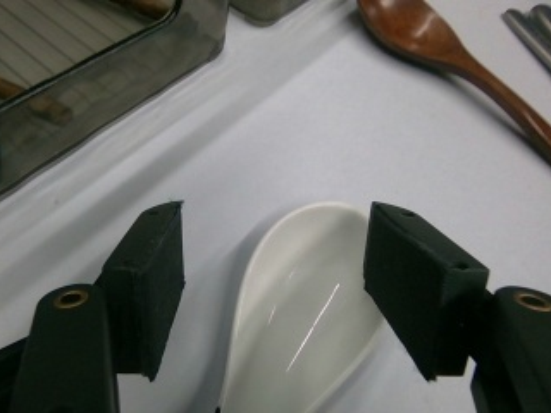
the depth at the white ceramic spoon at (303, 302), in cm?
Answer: 10.6 cm.
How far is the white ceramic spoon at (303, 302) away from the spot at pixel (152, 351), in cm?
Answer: 4.9 cm.
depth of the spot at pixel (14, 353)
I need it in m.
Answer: 0.058 m.
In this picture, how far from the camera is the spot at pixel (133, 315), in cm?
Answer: 6.6 cm.
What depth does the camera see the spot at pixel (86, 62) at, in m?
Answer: 0.114 m.
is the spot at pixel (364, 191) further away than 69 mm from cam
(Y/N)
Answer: Y.
